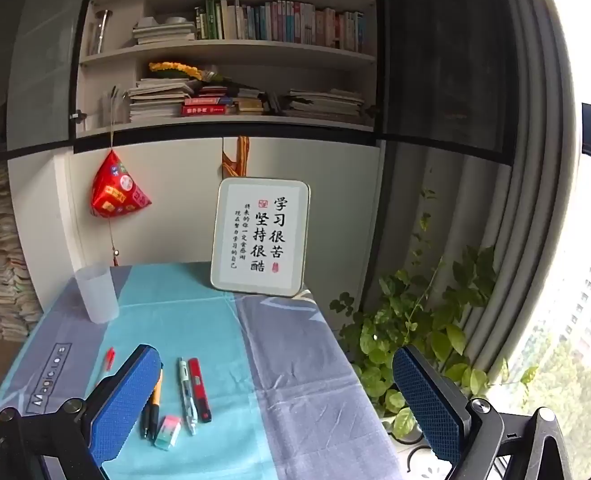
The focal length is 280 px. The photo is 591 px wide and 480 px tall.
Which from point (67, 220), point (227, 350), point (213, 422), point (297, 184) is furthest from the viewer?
point (67, 220)

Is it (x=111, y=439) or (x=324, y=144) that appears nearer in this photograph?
(x=111, y=439)

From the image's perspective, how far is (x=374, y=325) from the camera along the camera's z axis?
63.7 centimetres

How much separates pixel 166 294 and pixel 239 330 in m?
0.194

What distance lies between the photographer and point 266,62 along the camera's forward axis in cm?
92.0

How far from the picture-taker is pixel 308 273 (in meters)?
1.003

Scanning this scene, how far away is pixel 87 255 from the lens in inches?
30.07

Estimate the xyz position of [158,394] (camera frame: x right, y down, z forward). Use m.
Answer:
(-0.178, 0.200, 0.288)

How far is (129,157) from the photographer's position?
0.701m

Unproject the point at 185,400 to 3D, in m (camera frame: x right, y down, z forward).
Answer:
(-0.140, 0.203, 0.291)

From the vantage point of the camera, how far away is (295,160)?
841 mm

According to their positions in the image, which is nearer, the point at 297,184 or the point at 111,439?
the point at 111,439

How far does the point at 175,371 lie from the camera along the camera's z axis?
1.108 feet

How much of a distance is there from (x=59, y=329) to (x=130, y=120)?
0.664 meters

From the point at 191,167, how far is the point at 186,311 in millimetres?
470

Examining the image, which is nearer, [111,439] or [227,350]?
[111,439]

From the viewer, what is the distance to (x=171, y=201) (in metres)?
0.787

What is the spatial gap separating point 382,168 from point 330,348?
0.699 metres

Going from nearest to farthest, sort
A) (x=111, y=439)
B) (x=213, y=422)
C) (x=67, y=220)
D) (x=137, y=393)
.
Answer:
(x=111, y=439) → (x=137, y=393) → (x=213, y=422) → (x=67, y=220)

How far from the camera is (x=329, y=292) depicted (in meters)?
1.063

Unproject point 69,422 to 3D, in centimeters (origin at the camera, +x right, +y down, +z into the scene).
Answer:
(-6.2, 4.9, 4.4)

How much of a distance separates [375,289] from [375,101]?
2.363 feet

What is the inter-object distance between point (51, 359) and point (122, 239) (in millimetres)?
558
